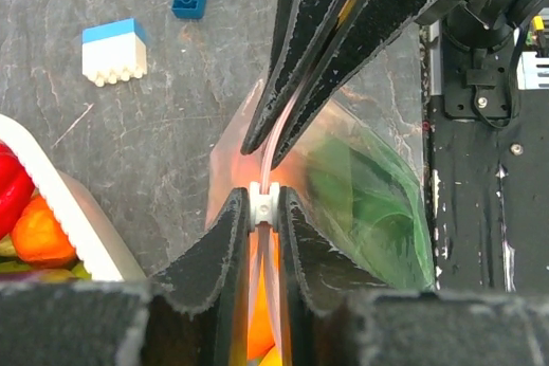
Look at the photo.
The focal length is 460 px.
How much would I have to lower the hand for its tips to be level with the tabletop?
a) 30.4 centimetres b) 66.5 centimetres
a
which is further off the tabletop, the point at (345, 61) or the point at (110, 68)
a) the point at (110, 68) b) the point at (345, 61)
b
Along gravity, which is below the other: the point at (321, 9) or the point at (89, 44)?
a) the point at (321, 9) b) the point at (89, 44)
b
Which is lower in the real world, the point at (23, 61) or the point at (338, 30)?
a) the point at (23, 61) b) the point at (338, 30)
a
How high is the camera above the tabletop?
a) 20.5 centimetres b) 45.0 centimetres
b
